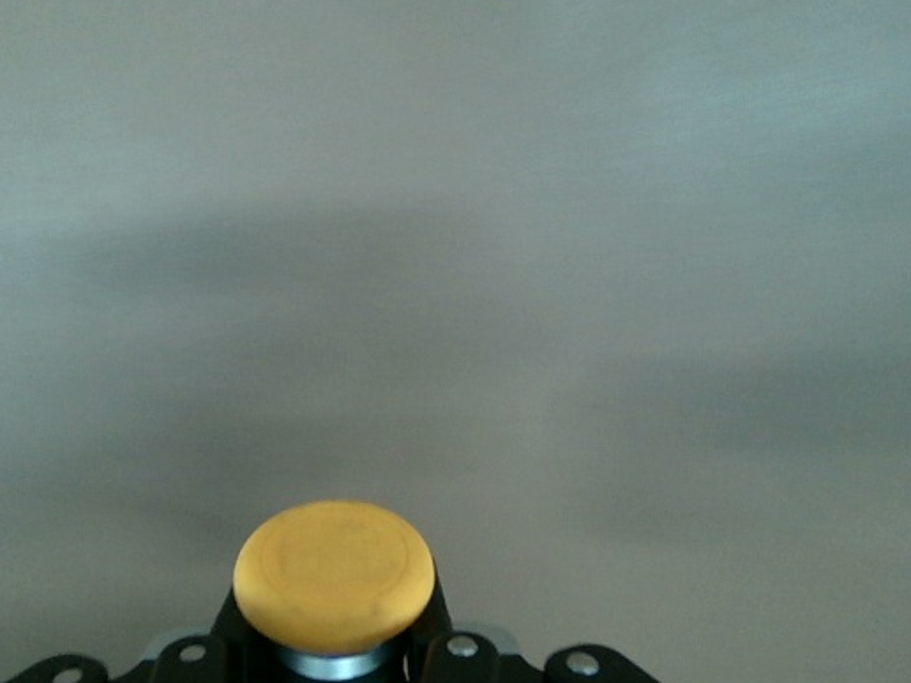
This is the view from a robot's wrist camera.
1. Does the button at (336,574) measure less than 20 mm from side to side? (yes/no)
no
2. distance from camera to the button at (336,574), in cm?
13.0
